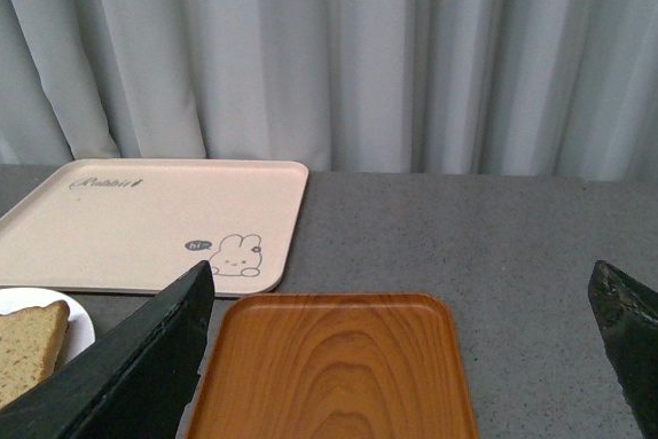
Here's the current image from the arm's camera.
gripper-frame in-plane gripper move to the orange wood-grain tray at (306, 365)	left: 5.0 centimeters; down: 27.7 centimeters
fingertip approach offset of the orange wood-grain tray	18.2 centimeters
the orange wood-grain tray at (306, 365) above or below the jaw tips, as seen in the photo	below
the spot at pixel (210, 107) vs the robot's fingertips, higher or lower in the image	higher
